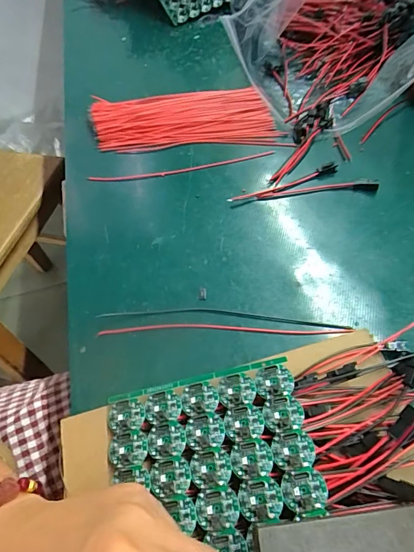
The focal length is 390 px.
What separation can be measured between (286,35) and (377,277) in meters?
0.315

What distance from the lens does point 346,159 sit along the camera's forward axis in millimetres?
357

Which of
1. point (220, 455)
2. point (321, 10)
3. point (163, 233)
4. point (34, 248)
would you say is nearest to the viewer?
point (220, 455)

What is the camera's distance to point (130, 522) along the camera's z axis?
14.7 cm

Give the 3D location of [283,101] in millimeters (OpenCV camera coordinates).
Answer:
(80, -183, 412)

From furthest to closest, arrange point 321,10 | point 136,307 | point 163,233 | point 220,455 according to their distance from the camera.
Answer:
point 321,10 → point 163,233 → point 136,307 → point 220,455

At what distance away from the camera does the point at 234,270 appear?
299mm

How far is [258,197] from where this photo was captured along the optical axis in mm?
339

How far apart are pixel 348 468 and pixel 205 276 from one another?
156 mm

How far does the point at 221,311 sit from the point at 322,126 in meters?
0.221

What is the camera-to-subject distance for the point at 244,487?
0.656 feet

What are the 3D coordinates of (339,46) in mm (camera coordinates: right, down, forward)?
(144, -249, 428)

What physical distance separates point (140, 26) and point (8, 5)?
0.940 meters

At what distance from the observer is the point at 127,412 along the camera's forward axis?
0.760ft

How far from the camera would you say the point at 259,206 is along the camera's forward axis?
0.335 m

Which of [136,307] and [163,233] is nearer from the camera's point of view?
[136,307]

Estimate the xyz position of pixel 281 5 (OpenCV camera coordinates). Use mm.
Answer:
(79, -284, 413)

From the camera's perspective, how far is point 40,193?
0.682 m

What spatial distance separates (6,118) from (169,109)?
4.397 ft

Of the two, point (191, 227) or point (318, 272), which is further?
point (191, 227)

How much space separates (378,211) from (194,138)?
187 millimetres

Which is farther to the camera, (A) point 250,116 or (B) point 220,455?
(A) point 250,116

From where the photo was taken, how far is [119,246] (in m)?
0.323
